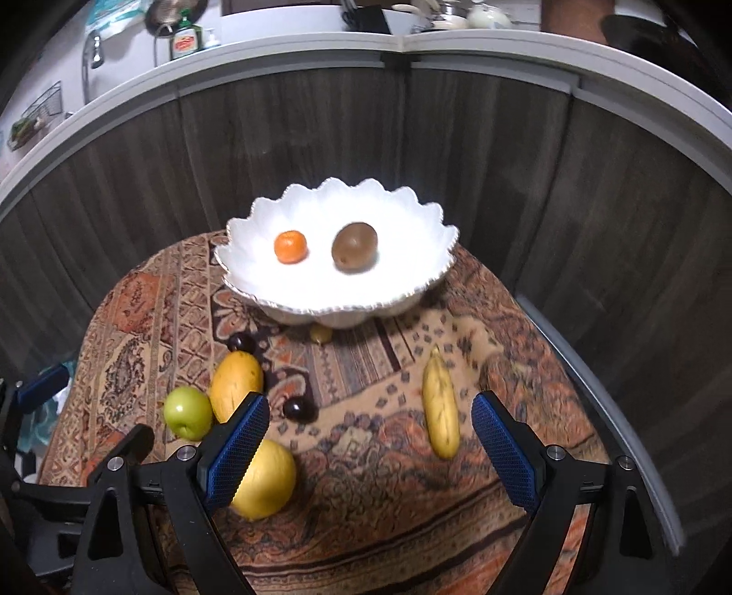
How far should the jaws open to grab the banana seen at column 440, row 417?
(A) 0.2 in
(B) 0.5 in
(C) 1.1 in
(D) 0.1 in
(C) 1.1 in
Which is nearer to us in this shot, the tiny yellowish fruit seen at column 321, row 332 or the brown kiwi seen at column 354, row 247?
(A) the tiny yellowish fruit
(B) the brown kiwi
(A) the tiny yellowish fruit
Find the depth of the banana seen at column 440, row 417.
(A) 8.1 in
(B) 5.0 in
(A) 8.1 in
